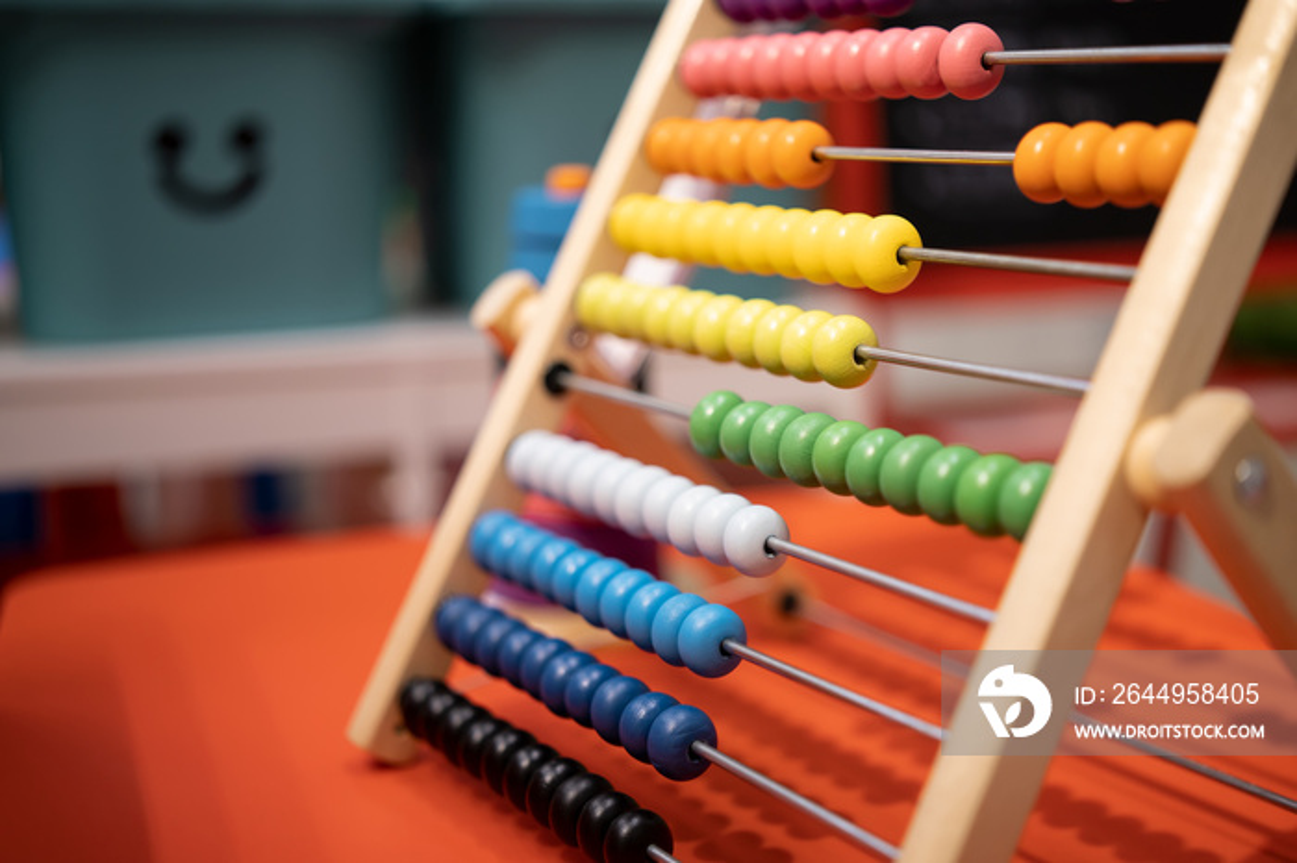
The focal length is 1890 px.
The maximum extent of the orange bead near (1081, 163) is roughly 0.8 in.
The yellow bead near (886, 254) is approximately 0.8 in in width.
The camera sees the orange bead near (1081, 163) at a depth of 18.9 in.
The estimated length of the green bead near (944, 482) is 0.7 in.
